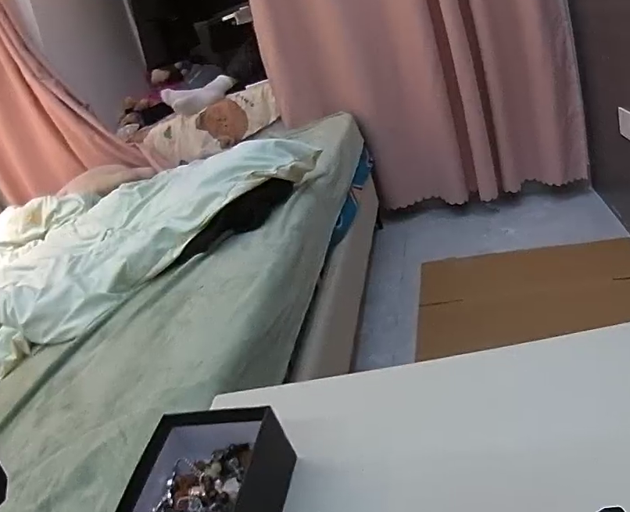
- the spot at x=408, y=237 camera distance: 67 in
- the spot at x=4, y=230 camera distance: 57 in
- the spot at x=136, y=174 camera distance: 69 in
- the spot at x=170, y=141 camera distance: 77 in
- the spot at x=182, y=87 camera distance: 92 in
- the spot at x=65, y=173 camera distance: 80 in
